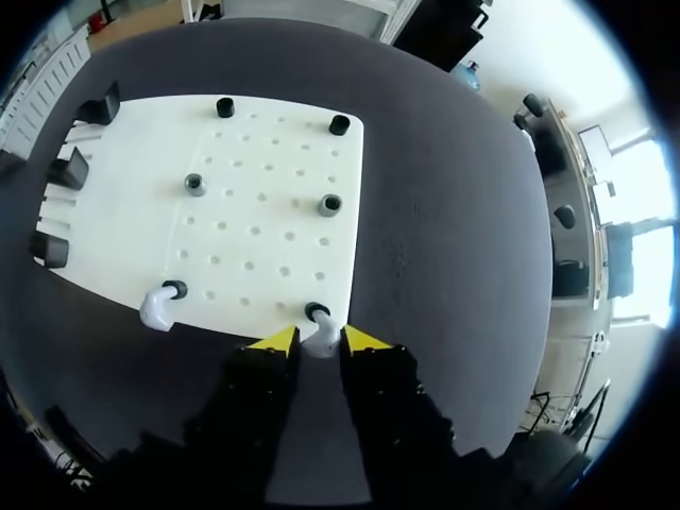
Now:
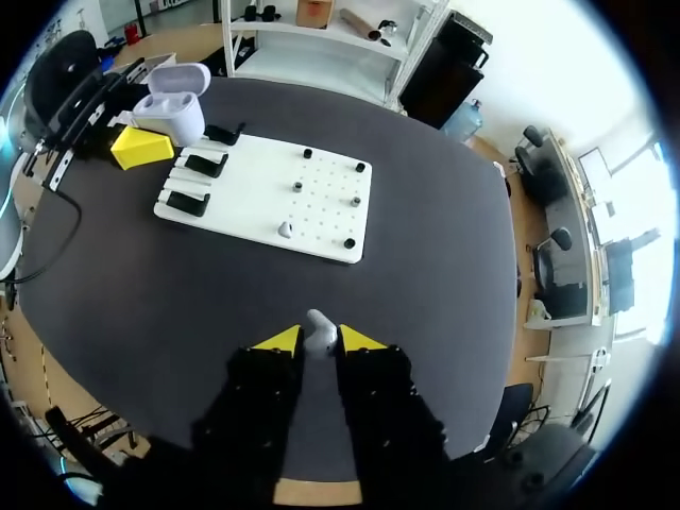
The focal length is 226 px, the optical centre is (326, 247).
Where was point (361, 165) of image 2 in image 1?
[342, 120]
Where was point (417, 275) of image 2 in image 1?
[445, 335]
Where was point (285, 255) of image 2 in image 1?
[185, 337]
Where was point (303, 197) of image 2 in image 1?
[207, 203]
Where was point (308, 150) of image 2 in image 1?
[224, 99]
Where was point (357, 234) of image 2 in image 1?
[333, 280]
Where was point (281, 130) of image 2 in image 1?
[189, 77]
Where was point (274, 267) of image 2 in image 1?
[172, 359]
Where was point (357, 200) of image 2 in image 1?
[331, 198]
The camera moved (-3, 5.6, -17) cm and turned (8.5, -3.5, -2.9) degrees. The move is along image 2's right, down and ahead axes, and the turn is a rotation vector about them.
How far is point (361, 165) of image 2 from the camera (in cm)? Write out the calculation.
Match in image 1: (342, 120)
Lens distortion: too large to triangulate
Estimated depth: about 31.6 cm
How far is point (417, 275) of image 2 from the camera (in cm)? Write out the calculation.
Match in image 1: (445, 335)
Lens distortion: too large to triangulate
Estimated depth: about 30.2 cm
